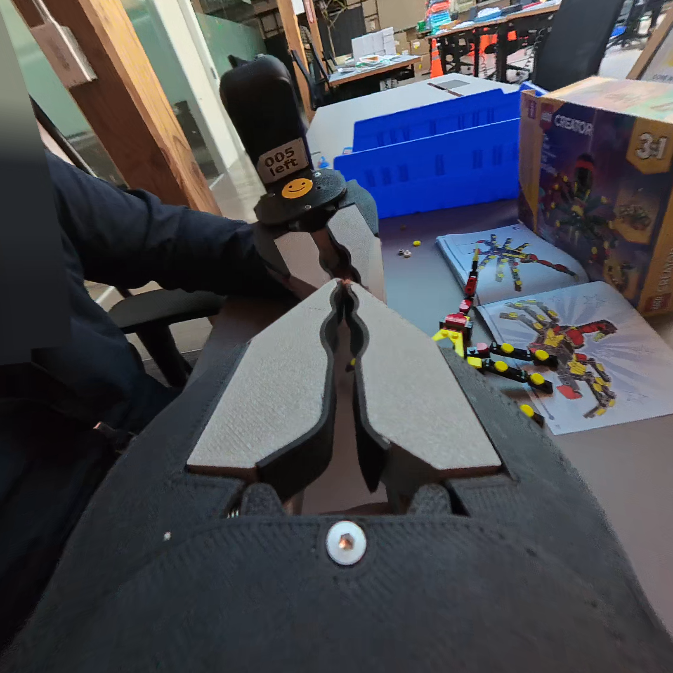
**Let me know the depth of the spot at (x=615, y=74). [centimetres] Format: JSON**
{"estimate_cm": 309.2}

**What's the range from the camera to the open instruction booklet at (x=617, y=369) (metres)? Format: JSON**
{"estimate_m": 0.226}

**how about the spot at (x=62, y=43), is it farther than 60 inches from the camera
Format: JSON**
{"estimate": false}

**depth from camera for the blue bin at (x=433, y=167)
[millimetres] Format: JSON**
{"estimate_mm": 419}

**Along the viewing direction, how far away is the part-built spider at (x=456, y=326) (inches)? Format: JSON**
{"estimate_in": 10.5}

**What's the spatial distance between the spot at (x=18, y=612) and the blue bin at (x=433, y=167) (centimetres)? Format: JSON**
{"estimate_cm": 58.0}

